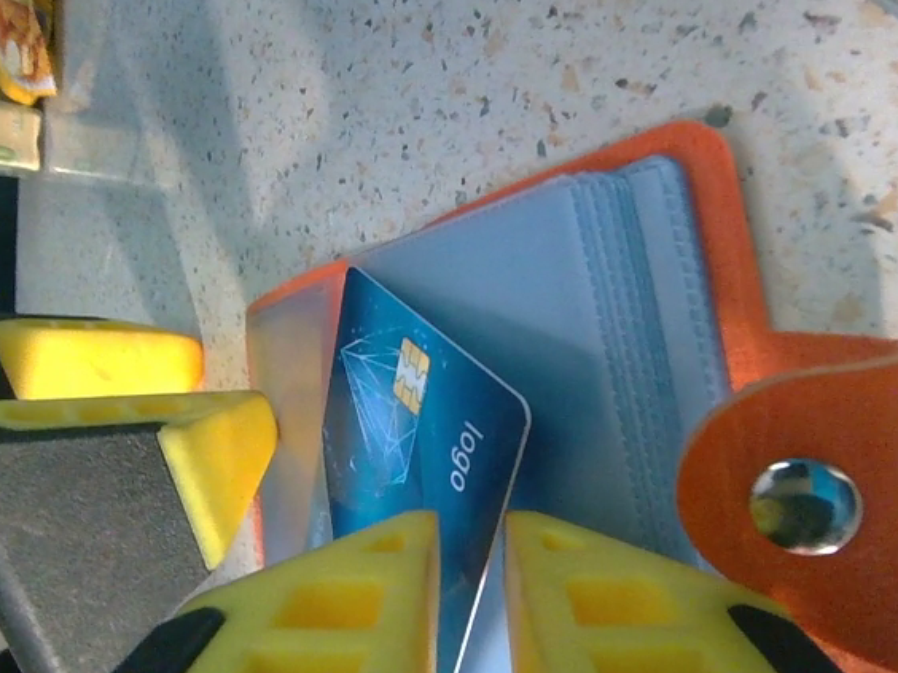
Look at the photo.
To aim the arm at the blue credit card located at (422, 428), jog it 0.8 cm to the left and 0.8 cm up.
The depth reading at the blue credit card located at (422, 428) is 10.5 cm.
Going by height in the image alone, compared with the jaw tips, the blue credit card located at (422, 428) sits higher.
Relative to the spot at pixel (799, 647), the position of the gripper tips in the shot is higher.
